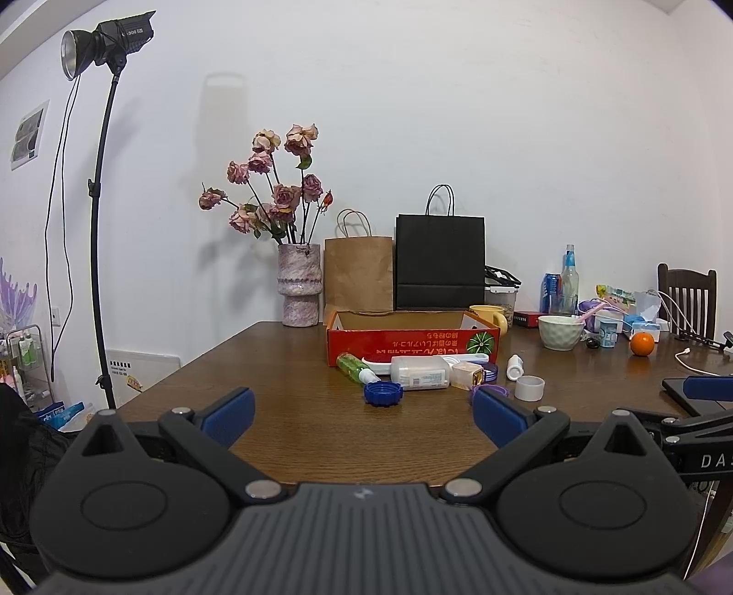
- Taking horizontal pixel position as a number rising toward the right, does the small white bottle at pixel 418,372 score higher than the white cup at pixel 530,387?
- No.
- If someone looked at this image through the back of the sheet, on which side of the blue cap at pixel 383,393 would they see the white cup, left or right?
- Left.
